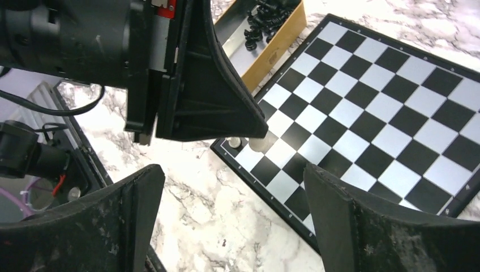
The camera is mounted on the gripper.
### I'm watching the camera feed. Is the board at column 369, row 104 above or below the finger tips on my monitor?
above

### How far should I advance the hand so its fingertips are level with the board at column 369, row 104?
153 mm

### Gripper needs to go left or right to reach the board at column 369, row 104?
right

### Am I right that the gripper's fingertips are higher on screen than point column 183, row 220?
yes

